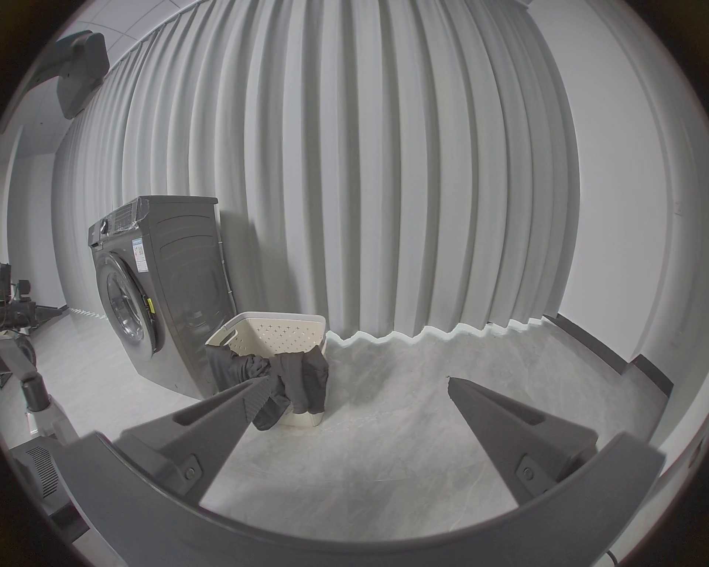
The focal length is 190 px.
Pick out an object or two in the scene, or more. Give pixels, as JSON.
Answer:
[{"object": "plain white wall", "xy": [628, 185]}, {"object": "dark skirting board", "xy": [609, 354]}]

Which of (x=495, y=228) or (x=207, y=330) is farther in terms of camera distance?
(x=495, y=228)

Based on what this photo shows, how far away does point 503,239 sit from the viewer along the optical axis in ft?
2.900

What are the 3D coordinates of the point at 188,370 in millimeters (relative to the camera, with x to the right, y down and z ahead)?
(-631, 331, 550)

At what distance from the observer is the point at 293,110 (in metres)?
0.705

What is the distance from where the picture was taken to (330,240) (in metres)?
0.938

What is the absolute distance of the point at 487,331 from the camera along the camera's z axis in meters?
1.096

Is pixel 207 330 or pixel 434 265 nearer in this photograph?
pixel 207 330

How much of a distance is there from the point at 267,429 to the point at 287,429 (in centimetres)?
8.8

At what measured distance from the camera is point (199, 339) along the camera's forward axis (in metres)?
0.629

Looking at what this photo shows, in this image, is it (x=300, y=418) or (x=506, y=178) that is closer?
(x=300, y=418)

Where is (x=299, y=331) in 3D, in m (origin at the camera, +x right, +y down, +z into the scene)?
(-0.214, 0.183, 0.713)

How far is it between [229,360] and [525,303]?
5.338 feet

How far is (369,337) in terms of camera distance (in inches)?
43.88

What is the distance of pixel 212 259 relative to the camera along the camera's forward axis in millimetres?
732

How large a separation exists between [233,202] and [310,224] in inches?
17.43

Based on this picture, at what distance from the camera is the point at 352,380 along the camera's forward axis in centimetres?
81.8

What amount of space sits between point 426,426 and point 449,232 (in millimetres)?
890
